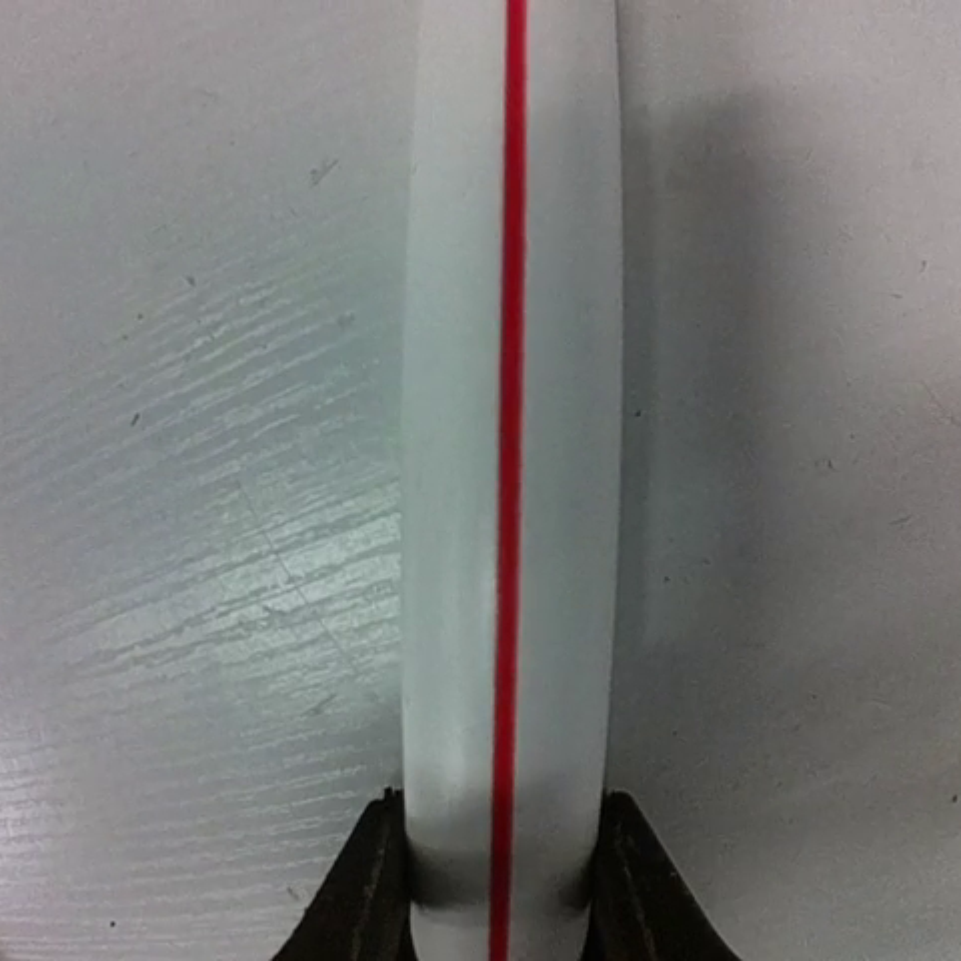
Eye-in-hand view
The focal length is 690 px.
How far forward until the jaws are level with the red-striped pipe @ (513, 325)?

roughly 1.4cm

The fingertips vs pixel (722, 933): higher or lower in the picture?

higher

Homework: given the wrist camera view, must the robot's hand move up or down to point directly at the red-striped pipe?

up

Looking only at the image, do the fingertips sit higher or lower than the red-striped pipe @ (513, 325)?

lower

